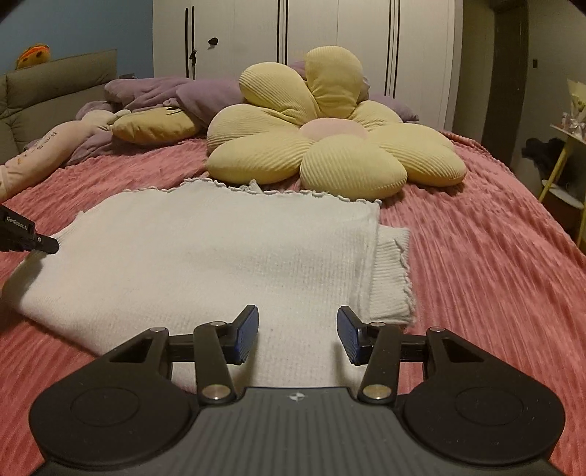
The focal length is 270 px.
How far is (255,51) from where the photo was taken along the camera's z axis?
169.9 centimetres

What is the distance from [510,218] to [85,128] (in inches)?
46.26

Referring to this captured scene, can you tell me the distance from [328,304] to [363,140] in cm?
30.2

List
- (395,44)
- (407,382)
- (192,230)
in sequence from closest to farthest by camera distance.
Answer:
(407,382)
(192,230)
(395,44)

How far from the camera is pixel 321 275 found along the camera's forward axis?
0.222 metres

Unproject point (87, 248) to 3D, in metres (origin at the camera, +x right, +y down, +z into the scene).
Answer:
(-0.236, 0.001, 0.242)

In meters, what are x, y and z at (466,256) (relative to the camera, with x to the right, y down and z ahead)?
(0.182, 0.009, 0.254)

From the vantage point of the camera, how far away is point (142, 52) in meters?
1.681

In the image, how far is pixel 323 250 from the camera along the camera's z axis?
0.788 ft

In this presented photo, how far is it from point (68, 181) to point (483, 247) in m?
0.874

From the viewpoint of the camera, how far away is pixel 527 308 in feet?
0.621

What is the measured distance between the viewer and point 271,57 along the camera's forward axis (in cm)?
171.0

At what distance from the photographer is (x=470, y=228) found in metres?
0.291

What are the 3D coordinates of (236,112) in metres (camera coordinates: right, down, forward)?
(-0.130, -0.293, 0.534)

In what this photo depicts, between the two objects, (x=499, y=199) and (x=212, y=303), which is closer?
(x=212, y=303)

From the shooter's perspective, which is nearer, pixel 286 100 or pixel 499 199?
pixel 499 199

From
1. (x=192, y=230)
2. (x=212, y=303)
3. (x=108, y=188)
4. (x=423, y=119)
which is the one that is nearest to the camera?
(x=212, y=303)

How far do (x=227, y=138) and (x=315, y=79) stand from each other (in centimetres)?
24.9

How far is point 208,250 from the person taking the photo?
9.55 inches

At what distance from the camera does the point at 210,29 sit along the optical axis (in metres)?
1.619

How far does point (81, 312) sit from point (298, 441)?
0.706 ft

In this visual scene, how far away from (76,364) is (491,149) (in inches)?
156.83

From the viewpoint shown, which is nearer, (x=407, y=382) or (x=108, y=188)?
(x=407, y=382)
